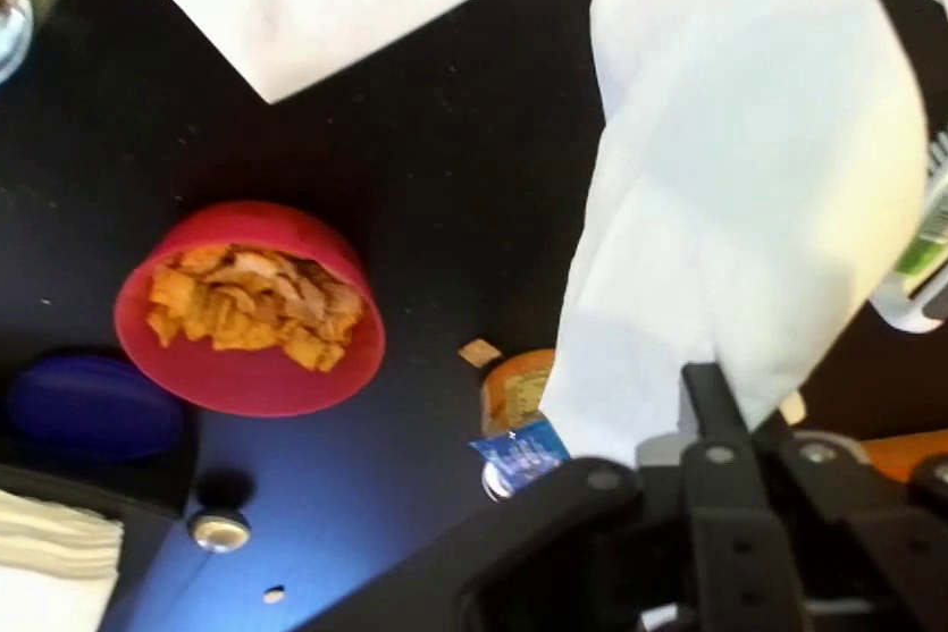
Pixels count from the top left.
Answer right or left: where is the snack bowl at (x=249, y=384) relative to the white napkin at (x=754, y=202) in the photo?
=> left
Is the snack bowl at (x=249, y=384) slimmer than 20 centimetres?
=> yes
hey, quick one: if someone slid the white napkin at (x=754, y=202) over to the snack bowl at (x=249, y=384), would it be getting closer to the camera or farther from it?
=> farther
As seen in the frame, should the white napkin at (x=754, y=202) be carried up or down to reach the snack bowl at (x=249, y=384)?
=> down
